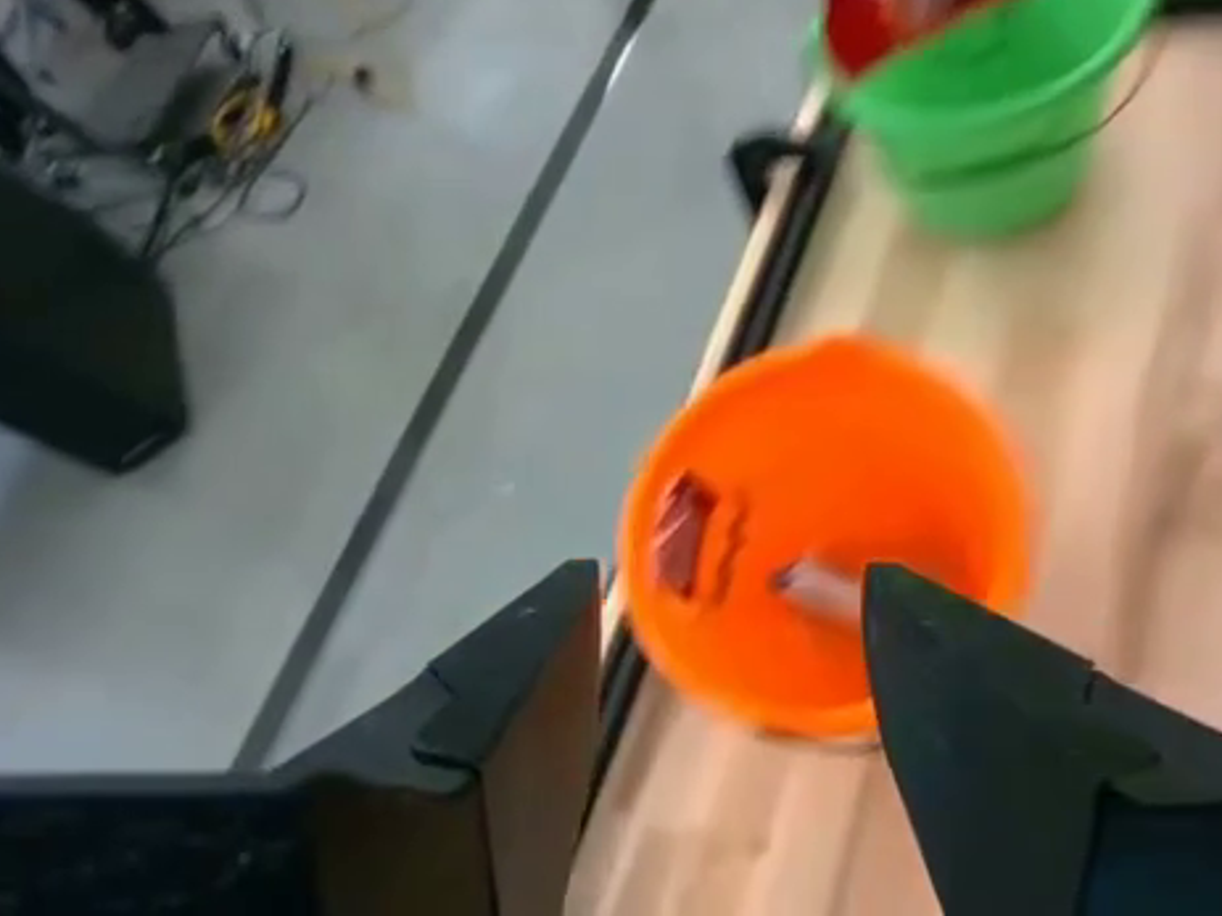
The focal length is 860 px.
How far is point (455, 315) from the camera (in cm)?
196.9
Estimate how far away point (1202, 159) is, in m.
0.496
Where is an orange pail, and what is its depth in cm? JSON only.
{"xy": [822, 531], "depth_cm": 46.8}
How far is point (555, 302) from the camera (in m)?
1.857
